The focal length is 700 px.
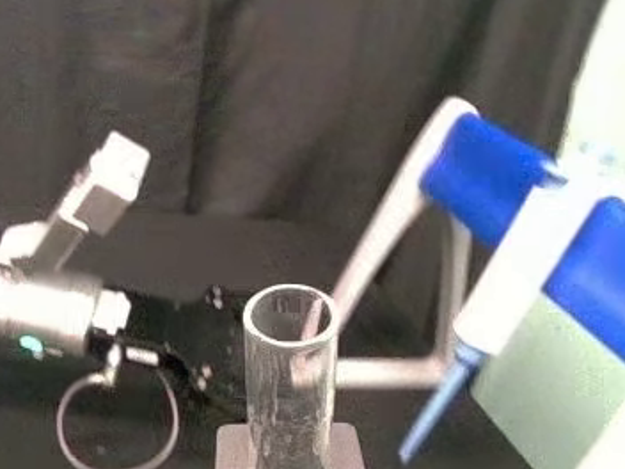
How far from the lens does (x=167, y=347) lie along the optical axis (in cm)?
46.0

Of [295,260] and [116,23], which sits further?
[295,260]

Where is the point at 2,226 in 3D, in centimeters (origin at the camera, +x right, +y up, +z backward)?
(-36.4, 0.9, -78.6)

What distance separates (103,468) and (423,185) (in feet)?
1.071

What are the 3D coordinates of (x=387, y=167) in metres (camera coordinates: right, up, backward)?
(0.100, 0.091, -0.969)

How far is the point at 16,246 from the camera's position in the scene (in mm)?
415

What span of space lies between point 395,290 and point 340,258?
17.0 centimetres

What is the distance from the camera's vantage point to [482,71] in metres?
0.928

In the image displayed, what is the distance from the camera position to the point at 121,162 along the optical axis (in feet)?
1.202

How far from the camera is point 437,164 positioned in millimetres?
565

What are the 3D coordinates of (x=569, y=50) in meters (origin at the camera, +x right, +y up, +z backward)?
(0.323, 0.234, -0.925)

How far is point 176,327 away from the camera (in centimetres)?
47.3

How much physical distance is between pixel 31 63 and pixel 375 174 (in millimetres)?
468

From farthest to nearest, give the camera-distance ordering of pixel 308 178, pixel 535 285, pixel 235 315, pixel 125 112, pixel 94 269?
pixel 308 178, pixel 125 112, pixel 94 269, pixel 235 315, pixel 535 285

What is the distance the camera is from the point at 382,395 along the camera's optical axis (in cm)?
66.5

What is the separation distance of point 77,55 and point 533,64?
572 mm

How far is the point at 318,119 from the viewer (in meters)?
0.916

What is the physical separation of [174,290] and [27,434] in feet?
0.896

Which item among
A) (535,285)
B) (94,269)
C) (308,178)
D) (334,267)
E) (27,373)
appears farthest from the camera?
(308,178)

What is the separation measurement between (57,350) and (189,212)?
1.589ft

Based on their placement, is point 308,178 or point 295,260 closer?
point 295,260

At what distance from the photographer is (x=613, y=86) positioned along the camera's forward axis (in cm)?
91.5

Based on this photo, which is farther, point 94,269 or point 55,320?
point 94,269
